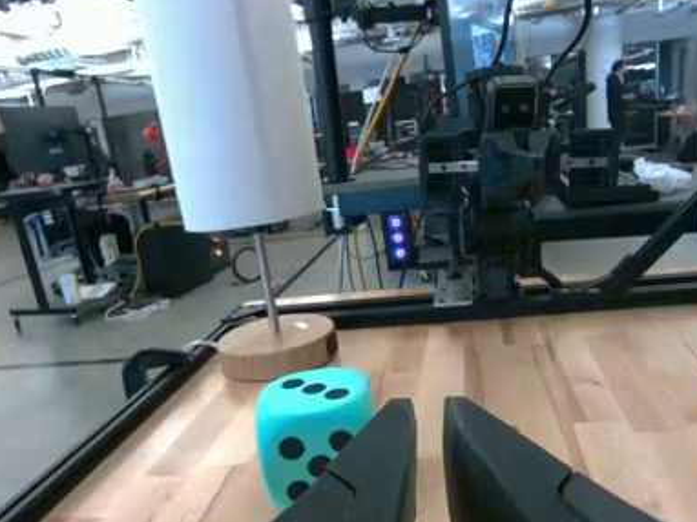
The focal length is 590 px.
Prompt: Fingertips: closer than 520 millimeters to the teal soft cube die at pixel [316, 404]? Return a boolean.
Response: true

